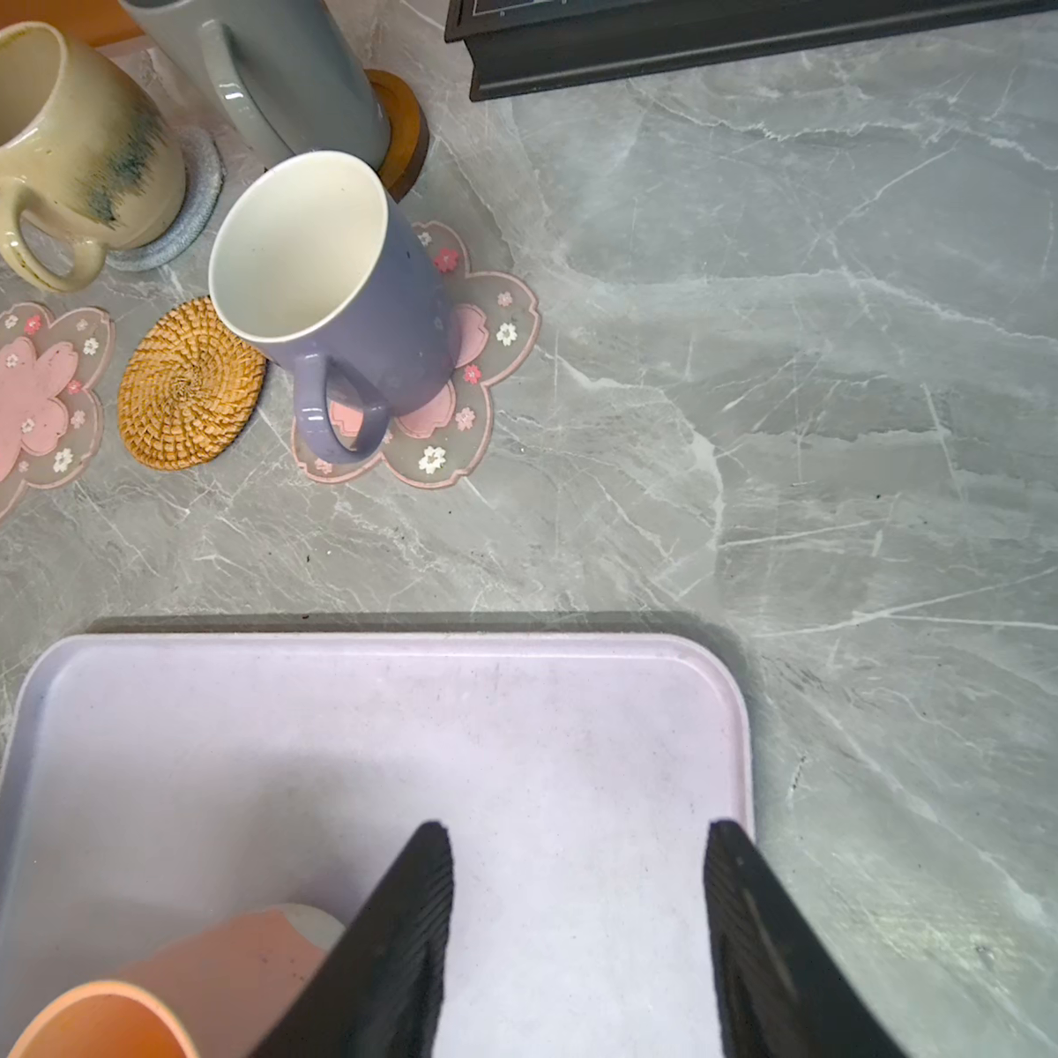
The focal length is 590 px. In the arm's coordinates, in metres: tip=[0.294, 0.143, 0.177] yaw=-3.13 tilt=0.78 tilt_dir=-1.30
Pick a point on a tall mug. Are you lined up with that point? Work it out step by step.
Tall mug: at (264, 53)
Where the gripper would land if lowered straight down: (678, 763)
Gap right in the picture ≈ -0.174 m
Gap up in the picture ≈ 0.298 m
Picture right, in the arm's axes = (cos(yaw), sin(yaw)) = (cos(-3.13), sin(-3.13)) = (-1.000, -0.012)
Picture up, in the arm's axes = (-sin(yaw), cos(yaw)) = (0.012, -1.000)
Move = gap right * picture right + gap up * picture up = -0.174 * (-1.000, -0.012) + 0.298 * (0.012, -1.000) = (0.178, -0.296) m
Goal = tip + move = (0.294, 0.143) + (0.178, -0.296) = (0.472, -0.153) m
Distance to move = sqrt(0.178^2 + (-0.296)^2) = 0.345 m
Lined up (within 0.02 m)? 0.345 >= 0.02, so no
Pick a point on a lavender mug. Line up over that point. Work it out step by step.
Lavender mug: at (324, 277)
Where the gripper would land if lowered straight down: (678, 763)
Gap right in the picture ≈ -0.166 m
Gap up in the picture ≈ 0.215 m
Picture right, in the arm's axes = (cos(yaw), sin(yaw)) = (cos(-3.13), sin(-3.13)) = (-1.000, -0.012)
Picture up, in the arm's axes = (-sin(yaw), cos(yaw)) = (0.012, -1.000)
Move = gap right * picture right + gap up * picture up = -0.166 * (-1.000, -0.012) + 0.215 * (0.012, -1.000) = (0.169, -0.213) m
Goal = tip + move = (0.294, 0.143) + (0.169, -0.213) = (0.463, -0.070) m
Distance to move = sqrt(0.169^2 + (-0.213)^2) = 0.272 m
Lined up before the move (within 0.02 m)? 0.272 >= 0.02, so no
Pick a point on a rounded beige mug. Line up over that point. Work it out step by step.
Rounded beige mug: at (53, 126)
Where the gripper would land if lowered straight down: (678, 763)
Gap right in the picture ≈ -0.307 m
Gap up in the picture ≈ 0.294 m
Picture right, in the arm's axes = (cos(yaw), sin(yaw)) = (cos(-3.13), sin(-3.13)) = (-1.000, -0.012)
Picture up, in the arm's axes = (-sin(yaw), cos(yaw)) = (0.012, -1.000)
Move = gap right * picture right + gap up * picture up = -0.307 * (-1.000, -0.012) + 0.294 * (0.012, -1.000) = (0.311, -0.290) m
Goal = tip + move = (0.294, 0.143) + (0.311, -0.290) = (0.605, -0.147) m
Distance to move = sqrt(0.311^2 + (-0.290)^2) = 0.425 m
Lined up before the move (within 0.02 m)? 0.425 >= 0.02, so no
